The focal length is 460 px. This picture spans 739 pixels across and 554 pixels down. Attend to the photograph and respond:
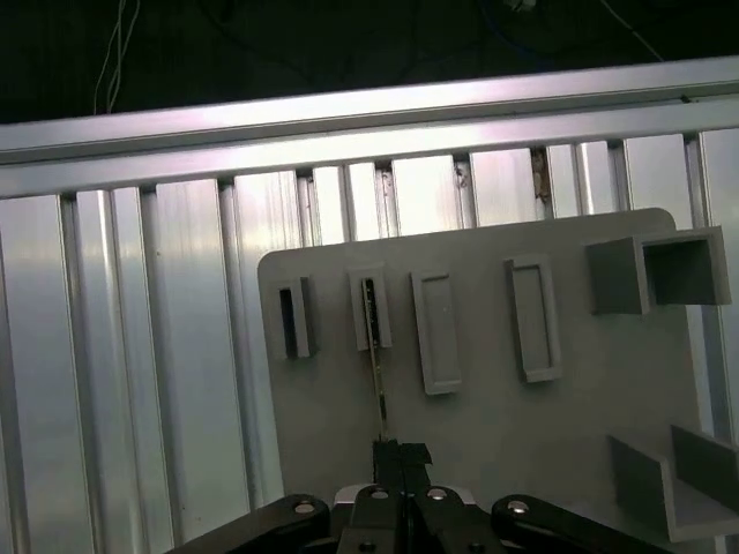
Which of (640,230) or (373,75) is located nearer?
(640,230)

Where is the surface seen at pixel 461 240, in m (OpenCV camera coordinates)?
(0.046, -0.021, 0.223)

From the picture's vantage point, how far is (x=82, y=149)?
0.231 m

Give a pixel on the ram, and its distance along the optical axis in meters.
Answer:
(374, 345), 0.203 meters

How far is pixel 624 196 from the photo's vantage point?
23.5cm

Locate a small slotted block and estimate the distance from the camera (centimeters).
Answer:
[370,313], 20.0 centimeters

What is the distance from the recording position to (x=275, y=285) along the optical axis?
20.0 cm

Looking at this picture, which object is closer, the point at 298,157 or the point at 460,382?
the point at 460,382

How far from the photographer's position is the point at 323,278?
222mm

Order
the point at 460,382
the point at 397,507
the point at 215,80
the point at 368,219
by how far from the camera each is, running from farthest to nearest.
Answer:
the point at 215,80 → the point at 368,219 → the point at 460,382 → the point at 397,507

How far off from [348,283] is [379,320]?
32mm

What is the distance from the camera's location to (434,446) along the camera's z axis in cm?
22.2

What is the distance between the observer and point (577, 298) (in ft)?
0.733

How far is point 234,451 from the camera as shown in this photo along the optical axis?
0.228 m

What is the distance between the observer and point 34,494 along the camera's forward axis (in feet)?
0.741

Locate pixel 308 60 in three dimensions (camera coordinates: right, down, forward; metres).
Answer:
(-0.139, -0.529, 1.078)

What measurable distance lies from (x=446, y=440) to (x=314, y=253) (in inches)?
4.38

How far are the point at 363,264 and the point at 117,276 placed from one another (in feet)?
0.410

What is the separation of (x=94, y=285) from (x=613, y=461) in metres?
0.272
